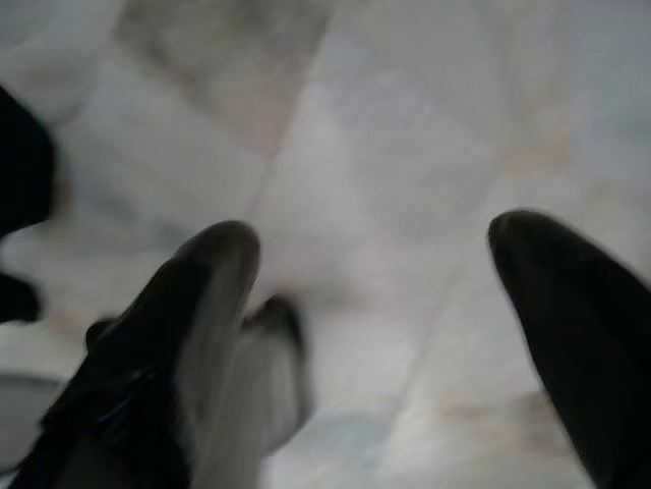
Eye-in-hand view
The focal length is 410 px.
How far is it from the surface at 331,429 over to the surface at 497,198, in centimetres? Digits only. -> 45.0
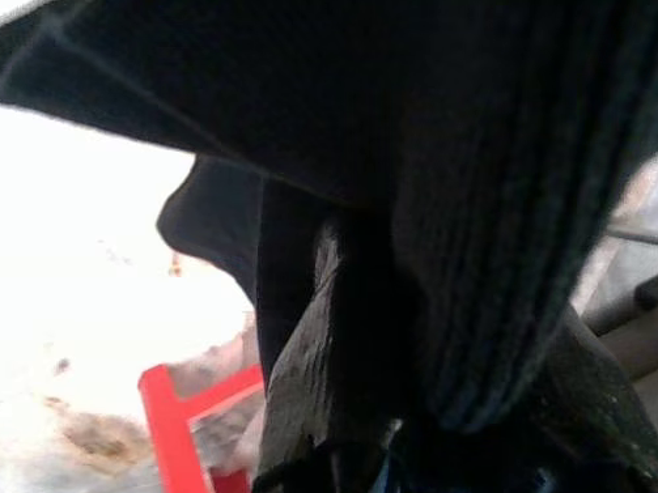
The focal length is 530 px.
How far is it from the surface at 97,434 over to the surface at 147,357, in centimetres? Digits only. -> 21.1
